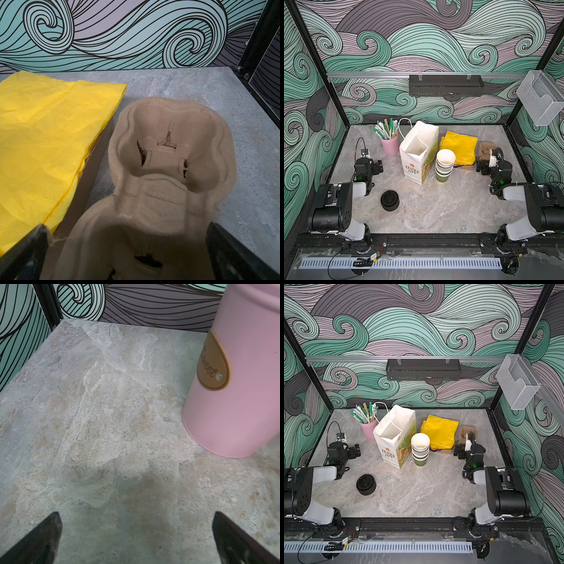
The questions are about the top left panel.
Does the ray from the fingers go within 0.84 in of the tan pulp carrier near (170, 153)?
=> No
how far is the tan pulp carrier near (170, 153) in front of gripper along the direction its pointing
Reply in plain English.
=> The approach-axis offset between the TCP and the tan pulp carrier near (170, 153) is 9.3 cm.
